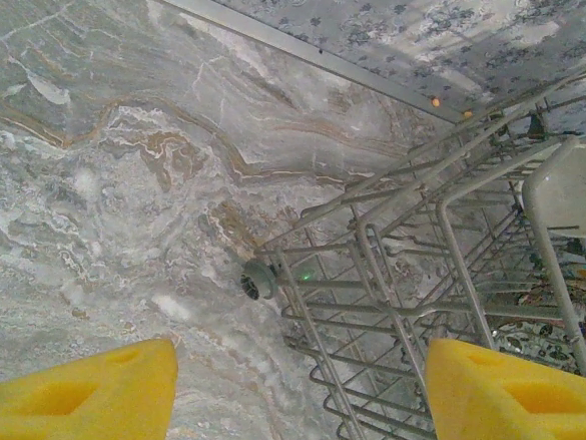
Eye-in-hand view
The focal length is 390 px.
> How far away from the viewer does the point at column 366, row 41 sit, in millimeters?
443
> How far away from the viewer does the point at column 415, row 234 sit, in millimeters?
482
> How far away from the viewer does the point at column 462, row 59 sit, in millimeters?
476
